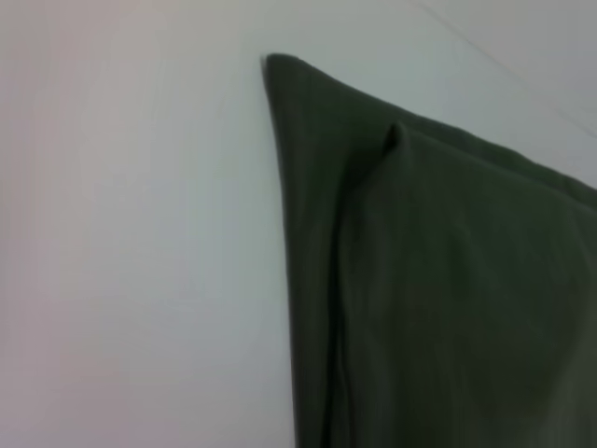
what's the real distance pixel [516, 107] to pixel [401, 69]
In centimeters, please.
12.2
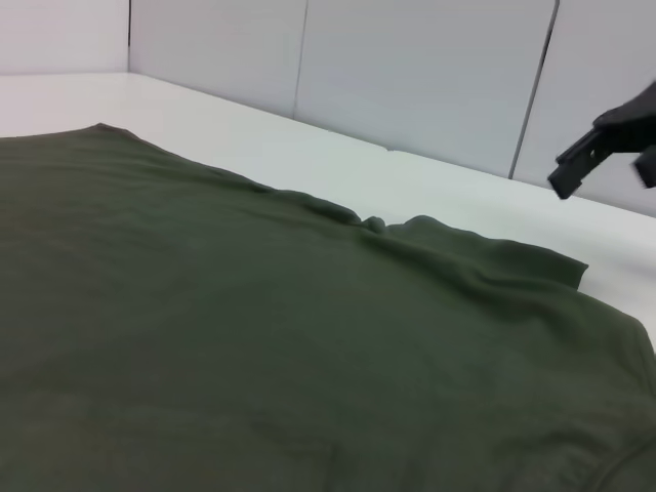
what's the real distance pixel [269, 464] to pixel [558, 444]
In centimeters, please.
15.8
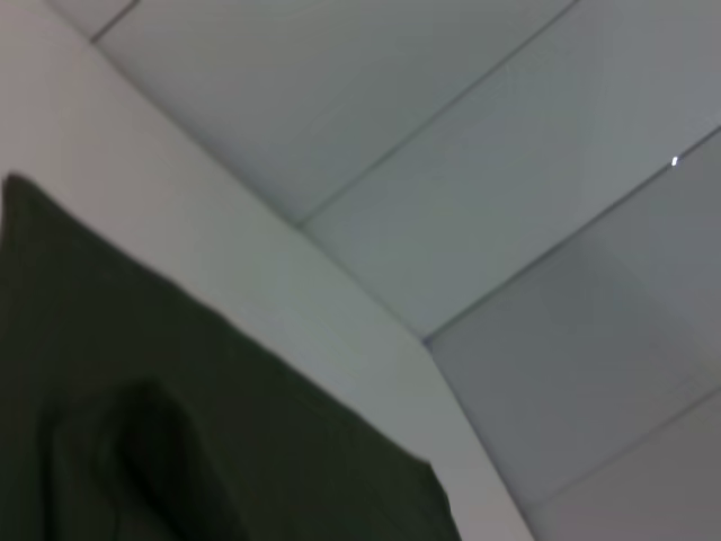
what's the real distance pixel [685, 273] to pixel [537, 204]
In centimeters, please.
25.1
